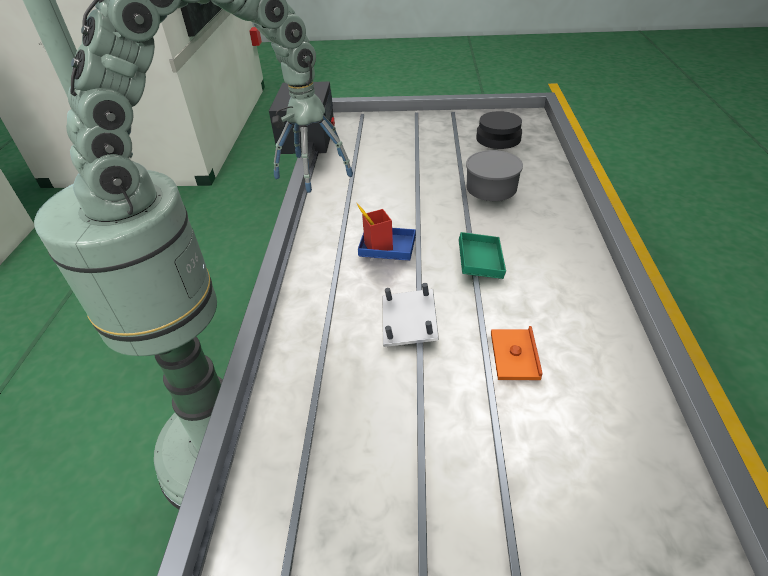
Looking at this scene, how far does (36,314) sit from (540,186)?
248.6 cm

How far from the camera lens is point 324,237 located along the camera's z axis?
1.64m

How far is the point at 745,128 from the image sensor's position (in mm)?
3744

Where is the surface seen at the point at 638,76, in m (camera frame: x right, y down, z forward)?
(2.247, -1.867, 4.538)

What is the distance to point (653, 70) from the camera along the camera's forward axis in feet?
15.18

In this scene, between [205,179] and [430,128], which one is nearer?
[430,128]

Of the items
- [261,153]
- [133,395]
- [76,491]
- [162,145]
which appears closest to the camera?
[76,491]

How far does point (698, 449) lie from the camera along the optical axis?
1050mm

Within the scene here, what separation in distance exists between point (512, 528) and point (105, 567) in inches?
57.24

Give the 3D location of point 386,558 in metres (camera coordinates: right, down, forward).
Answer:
(0.004, 0.485, 0.921)

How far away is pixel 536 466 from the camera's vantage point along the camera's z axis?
103.8 centimetres

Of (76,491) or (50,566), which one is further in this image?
(76,491)

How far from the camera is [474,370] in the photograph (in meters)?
1.22

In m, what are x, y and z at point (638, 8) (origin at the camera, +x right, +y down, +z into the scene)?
(2.628, -2.886, 5.306)

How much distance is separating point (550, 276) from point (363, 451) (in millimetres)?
741

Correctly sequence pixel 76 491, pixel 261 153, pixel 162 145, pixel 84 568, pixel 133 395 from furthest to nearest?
pixel 261 153
pixel 162 145
pixel 133 395
pixel 76 491
pixel 84 568

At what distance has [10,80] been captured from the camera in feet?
9.92

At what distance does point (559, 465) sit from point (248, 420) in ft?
2.19

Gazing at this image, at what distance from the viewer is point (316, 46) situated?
5.50 m

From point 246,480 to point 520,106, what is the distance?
6.350 ft

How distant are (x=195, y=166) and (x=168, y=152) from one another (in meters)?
0.18

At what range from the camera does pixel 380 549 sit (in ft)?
3.06

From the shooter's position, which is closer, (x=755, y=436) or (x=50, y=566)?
(x=50, y=566)
